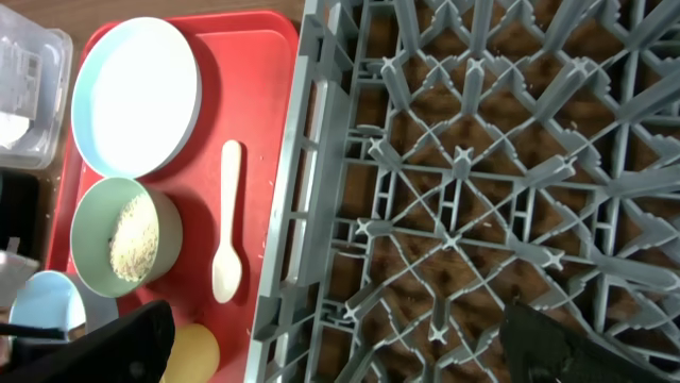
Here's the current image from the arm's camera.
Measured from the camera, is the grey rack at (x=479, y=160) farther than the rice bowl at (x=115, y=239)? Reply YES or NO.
NO.
